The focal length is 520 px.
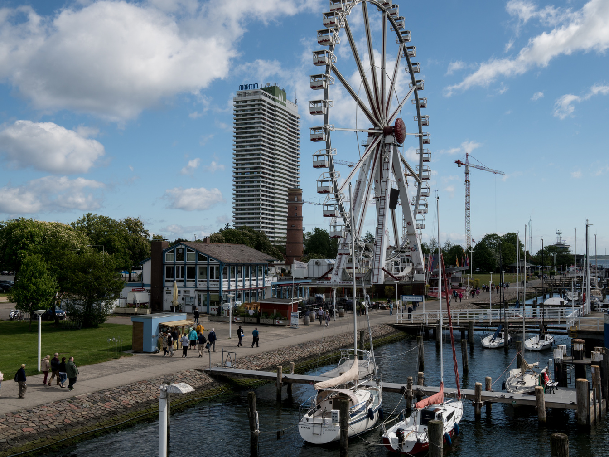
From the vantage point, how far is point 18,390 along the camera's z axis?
22.5 m

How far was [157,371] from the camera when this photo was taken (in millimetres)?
26532

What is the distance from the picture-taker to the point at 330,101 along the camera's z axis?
1814 inches

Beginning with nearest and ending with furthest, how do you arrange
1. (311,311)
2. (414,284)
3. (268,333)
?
(268,333) → (311,311) → (414,284)

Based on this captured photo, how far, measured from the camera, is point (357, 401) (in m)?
21.6

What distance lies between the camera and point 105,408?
72.3 ft

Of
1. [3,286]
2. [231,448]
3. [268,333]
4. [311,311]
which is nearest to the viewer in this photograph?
[231,448]

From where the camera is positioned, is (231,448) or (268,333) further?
(268,333)

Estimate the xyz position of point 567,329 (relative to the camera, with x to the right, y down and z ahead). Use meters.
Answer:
(19.93, 7.66, 39.26)

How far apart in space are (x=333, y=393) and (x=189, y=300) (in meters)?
30.8

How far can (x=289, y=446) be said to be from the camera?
67.9ft

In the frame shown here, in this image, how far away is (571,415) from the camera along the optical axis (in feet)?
78.6

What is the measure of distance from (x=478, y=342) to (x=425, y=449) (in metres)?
27.1

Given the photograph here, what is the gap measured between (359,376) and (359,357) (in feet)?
29.5

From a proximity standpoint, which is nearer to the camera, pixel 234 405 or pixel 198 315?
pixel 234 405

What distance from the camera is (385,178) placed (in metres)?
53.2

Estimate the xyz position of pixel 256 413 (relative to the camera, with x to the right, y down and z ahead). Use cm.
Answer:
(-185, 719, 2060)

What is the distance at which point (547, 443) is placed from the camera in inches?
826

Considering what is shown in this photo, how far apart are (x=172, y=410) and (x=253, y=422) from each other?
18.3ft

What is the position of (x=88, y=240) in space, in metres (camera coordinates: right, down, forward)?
(-30.08, 1.59, 73.93)

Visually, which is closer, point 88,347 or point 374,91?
point 88,347

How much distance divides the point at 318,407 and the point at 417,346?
2274 cm

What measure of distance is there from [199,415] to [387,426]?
846 centimetres
